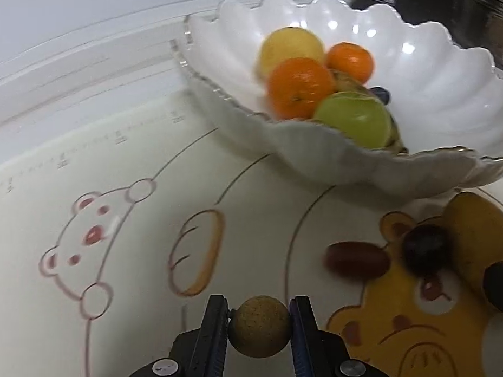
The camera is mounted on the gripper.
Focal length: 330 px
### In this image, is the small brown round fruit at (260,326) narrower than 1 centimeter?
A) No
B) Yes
A

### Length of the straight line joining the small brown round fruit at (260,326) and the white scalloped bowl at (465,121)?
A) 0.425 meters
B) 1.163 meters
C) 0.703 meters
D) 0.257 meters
D

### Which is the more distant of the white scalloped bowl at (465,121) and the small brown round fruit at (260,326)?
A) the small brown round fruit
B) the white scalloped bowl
B

